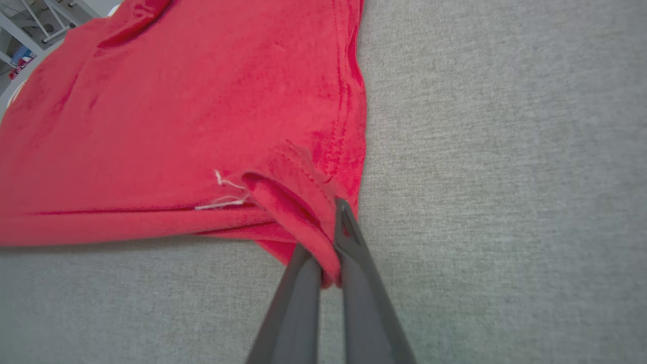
Of the two, the surface at (91,89) and the surface at (156,226), the farther is the surface at (91,89).
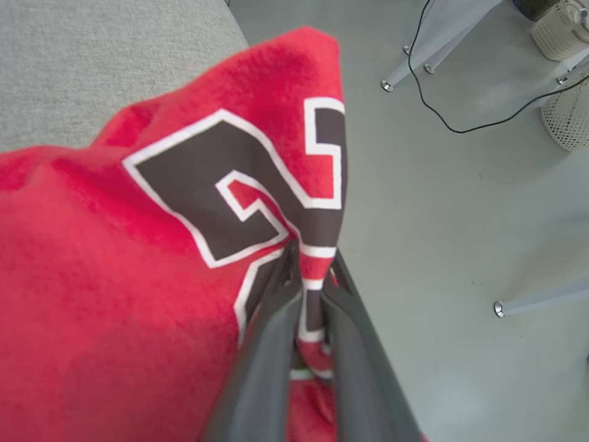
Of the two, the surface at (510,366) and the surface at (373,58), the farther is the surface at (373,58).
